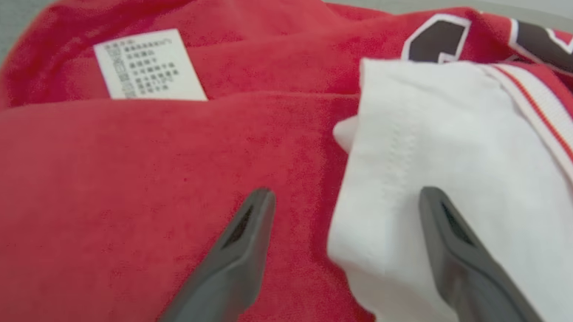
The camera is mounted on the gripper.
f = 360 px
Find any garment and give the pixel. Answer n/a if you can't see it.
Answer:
(160, 184)
